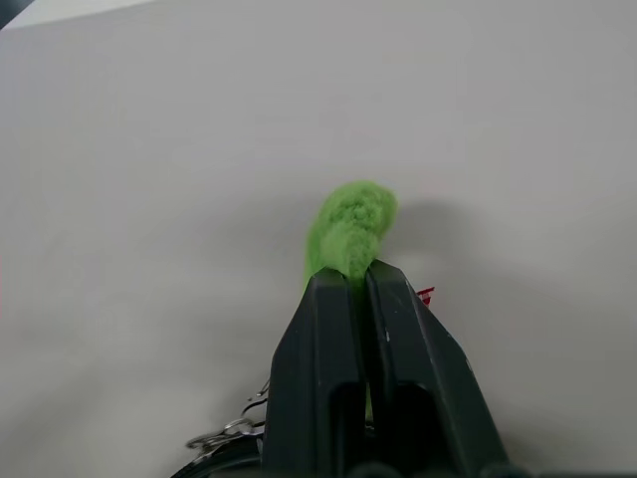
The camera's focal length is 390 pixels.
What is the direct line distance between the spot at pixel (389, 287) and the spot at pixel (369, 275)? Use millimeters. Leave out the unit.
=> 6
How far off is the spot at pixel (366, 271) from the spot at pixel (420, 318)? Use millimeters. Leave out the unit.
=> 16
Given the spot at pixel (325, 216) and the spot at pixel (369, 275), return the one closer to the camera.
=> spot at pixel (369, 275)
Please give distance of the spot at pixel (325, 216) from the spot at pixel (366, 263). Use millimeters. Leave out the unit.
=> 21
How far back from the lens is the spot at pixel (342, 333)? Use millimeters. Leave out the unit.
=> 67
Tell me the distance between the camera and the spot at pixel (420, 318). Use millimeters. Leave out the unit.
=> 70
Please verify whether the lens is less than 200 millimetres from the spot at pixel (366, 271). True or false?
=> true
Distance of the spot at pixel (389, 287) from the lens? Use millimeters. Leave out the unit.
=> 75
